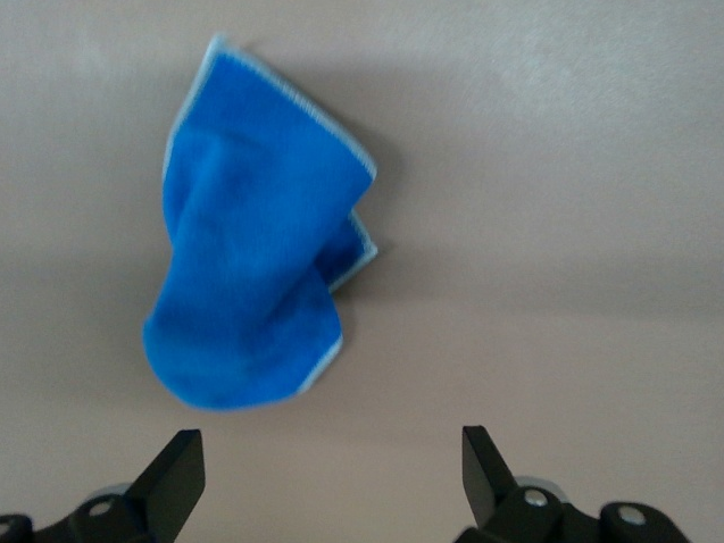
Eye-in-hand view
- distance camera the spot at pixel column 481, row 492
- 12.3 cm
- How far do you reckon the spot at pixel column 460, row 422 is from the spot at pixel column 379, row 445?
- 6.8 cm
- Am I right that the spot at pixel column 321, row 431 is closer to the camera than the spot at pixel column 483, row 152, or not?
- No
- Which one is farther, camera-wise: the spot at pixel column 460, row 422 or the spot at pixel column 322, row 182?
- The spot at pixel column 460, row 422
- I'd like the distance from the camera to the spot at pixel column 379, row 445.
- 34.4 cm
- Report the depth value at the spot at pixel column 480, row 291.
- 28.2 cm
